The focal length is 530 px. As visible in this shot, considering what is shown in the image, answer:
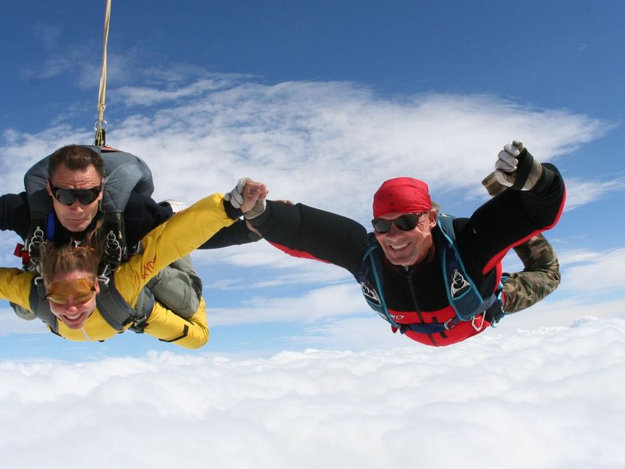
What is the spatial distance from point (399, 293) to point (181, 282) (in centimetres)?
299

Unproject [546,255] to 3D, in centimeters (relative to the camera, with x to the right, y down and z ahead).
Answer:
(253, 22, 579)

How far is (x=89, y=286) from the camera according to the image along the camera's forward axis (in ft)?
15.5

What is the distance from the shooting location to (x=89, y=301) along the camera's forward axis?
4.82 metres

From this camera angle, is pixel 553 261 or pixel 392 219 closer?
pixel 392 219

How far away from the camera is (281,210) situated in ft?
14.9

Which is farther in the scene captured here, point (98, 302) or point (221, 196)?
point (98, 302)

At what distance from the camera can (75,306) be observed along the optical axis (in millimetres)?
4785

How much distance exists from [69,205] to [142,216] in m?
0.69

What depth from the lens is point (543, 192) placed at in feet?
12.2

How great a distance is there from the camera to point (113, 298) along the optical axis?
5140mm

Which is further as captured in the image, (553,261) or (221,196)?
(553,261)

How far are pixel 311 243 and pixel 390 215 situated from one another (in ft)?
2.47

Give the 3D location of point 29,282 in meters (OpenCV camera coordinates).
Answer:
(-2.80, 0.48, 5.12)

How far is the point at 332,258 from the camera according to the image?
16.4ft

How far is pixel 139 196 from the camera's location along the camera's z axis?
16.8 ft

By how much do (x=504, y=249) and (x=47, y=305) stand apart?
4.34 meters

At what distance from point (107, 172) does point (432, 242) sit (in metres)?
3.12

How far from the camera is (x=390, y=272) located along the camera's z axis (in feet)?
16.0

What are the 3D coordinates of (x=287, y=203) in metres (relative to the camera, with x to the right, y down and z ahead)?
(-0.22, -0.27, 4.67)

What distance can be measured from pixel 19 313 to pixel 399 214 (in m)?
4.71
